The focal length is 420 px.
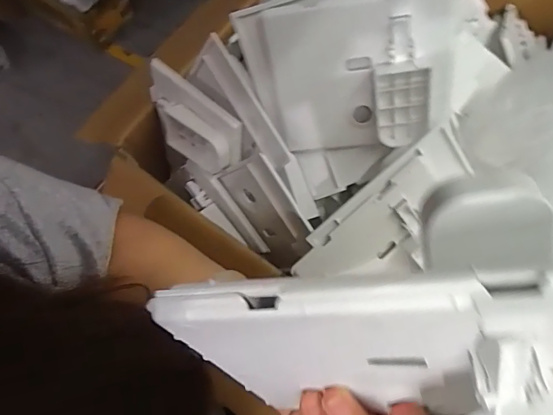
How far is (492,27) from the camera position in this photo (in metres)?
0.526

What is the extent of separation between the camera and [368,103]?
374mm

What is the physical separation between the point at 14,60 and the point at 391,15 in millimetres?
1641

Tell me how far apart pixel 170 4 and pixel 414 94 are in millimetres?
1580

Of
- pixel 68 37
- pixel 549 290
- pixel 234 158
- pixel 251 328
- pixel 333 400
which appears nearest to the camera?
pixel 549 290

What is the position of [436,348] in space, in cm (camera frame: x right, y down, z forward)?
(5.4, 4.7, 13.8)

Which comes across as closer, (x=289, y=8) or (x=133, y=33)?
(x=289, y=8)

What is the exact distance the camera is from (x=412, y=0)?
0.321 meters

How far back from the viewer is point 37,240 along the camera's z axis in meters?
0.230

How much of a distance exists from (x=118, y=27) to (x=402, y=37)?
1565mm

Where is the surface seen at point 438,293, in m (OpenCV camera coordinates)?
(0.044, 0.023, 0.113)

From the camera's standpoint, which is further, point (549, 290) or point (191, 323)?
point (191, 323)

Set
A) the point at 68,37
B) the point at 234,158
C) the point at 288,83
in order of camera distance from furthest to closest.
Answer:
the point at 68,37, the point at 234,158, the point at 288,83

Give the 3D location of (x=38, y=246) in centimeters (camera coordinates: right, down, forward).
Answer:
(-12.9, 2.1, 22.8)

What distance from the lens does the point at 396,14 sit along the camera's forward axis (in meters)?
0.328

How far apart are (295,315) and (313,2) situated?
29.4cm

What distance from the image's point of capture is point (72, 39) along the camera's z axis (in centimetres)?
155.7

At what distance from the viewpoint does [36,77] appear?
1.576m

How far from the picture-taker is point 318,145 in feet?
1.350

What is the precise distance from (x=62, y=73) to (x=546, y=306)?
5.841 feet

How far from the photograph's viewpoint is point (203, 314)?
0.135m

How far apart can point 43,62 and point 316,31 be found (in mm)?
1541
